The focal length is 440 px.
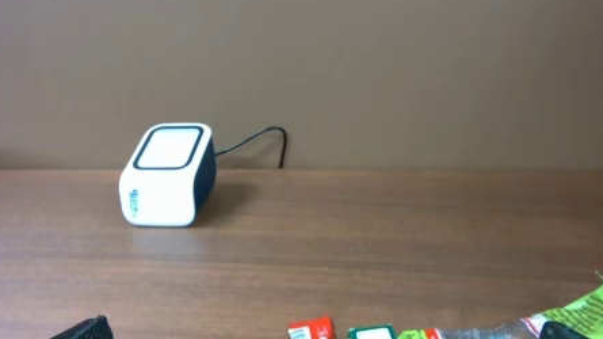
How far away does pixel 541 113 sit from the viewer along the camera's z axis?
56.8 centimetres

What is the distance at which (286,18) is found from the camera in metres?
0.563

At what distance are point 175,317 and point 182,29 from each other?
380 mm

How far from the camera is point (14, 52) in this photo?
63.7 cm

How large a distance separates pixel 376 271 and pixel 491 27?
0.340 meters

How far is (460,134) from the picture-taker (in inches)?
23.47

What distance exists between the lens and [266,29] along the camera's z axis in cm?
57.3

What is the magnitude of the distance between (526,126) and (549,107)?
3.7 centimetres

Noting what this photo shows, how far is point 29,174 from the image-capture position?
0.697m

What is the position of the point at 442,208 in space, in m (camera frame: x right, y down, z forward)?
(0.167, 0.046, 0.511)

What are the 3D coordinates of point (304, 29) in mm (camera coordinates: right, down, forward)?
(4, -179, 566)

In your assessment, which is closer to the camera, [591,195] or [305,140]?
[591,195]

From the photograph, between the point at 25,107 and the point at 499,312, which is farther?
the point at 25,107

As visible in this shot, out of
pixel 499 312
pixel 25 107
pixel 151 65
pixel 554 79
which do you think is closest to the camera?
pixel 499 312

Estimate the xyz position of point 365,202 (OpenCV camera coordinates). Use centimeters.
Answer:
(7.9, 4.1, 53.5)

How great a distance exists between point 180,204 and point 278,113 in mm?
196

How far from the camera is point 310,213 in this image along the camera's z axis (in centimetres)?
52.3

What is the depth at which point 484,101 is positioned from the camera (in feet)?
1.876

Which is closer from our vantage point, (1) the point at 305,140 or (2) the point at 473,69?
(2) the point at 473,69

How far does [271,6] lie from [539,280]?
434 mm

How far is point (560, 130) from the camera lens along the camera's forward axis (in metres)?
0.573

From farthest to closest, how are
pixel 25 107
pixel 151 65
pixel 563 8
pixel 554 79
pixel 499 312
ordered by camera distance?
pixel 25 107, pixel 151 65, pixel 554 79, pixel 563 8, pixel 499 312

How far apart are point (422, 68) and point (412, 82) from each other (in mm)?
21
